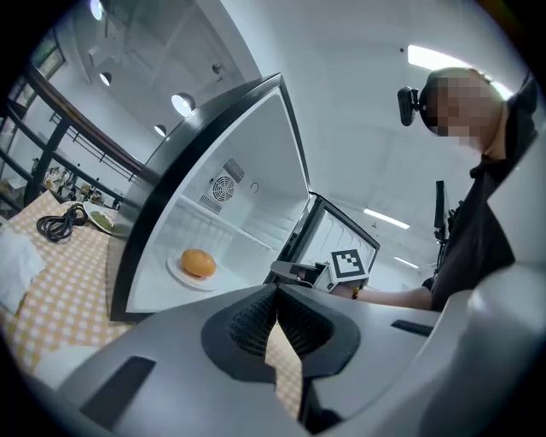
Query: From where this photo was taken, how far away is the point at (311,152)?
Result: 210.9 cm
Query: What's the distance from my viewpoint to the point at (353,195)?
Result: 366.8 cm
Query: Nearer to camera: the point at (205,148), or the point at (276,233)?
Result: The point at (205,148)
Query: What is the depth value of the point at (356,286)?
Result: 19.0 cm
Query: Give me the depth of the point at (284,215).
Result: 48.7 cm
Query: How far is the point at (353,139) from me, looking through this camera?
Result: 222.8 cm
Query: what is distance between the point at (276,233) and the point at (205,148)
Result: 37.5 cm
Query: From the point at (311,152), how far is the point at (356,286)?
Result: 238.9 cm
